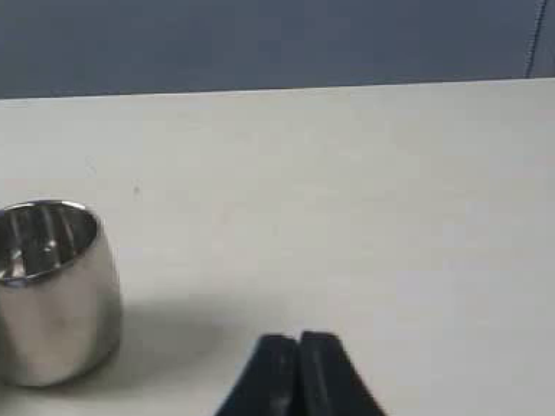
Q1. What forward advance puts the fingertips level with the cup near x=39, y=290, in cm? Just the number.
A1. 18.8

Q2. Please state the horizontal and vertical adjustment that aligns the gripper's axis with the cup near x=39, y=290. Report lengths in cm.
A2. left 11.6 and down 8.2

